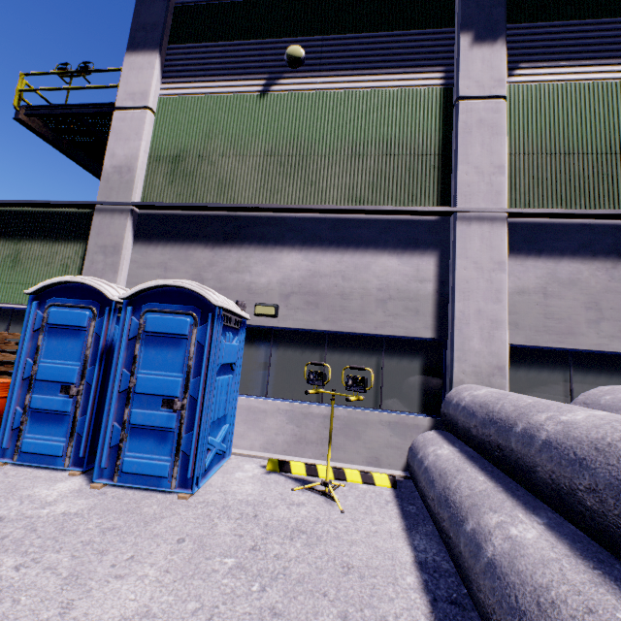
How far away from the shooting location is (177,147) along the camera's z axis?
7.47 m

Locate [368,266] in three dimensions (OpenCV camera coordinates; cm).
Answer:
(119, -91, 641)

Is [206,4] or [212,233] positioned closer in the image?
[212,233]

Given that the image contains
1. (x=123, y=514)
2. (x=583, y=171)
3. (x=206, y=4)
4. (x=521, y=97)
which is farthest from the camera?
(x=206, y=4)

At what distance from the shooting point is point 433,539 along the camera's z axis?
3666mm

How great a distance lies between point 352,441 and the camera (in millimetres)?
5934

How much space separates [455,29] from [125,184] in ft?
27.1

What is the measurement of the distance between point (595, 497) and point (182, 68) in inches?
417

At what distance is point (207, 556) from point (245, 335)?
11.8 ft

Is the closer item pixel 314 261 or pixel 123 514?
pixel 123 514

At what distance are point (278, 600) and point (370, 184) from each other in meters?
6.73

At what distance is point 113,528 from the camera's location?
3.36 metres

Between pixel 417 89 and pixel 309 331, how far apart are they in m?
5.85

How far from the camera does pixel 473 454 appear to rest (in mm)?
3957

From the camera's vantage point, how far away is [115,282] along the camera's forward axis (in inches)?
271

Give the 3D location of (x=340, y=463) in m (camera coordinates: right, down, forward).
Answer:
(0.56, 2.89, 5.88)

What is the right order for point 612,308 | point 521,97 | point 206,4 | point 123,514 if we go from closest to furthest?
point 123,514 → point 612,308 → point 521,97 → point 206,4

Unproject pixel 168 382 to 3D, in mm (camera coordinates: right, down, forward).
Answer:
(-2012, 1023, 4395)

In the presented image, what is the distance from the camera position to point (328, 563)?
3092 mm

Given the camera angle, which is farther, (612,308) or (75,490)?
(612,308)

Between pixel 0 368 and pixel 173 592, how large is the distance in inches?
254

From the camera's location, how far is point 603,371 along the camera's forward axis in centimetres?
568

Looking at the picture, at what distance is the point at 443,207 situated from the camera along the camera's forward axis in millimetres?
6129
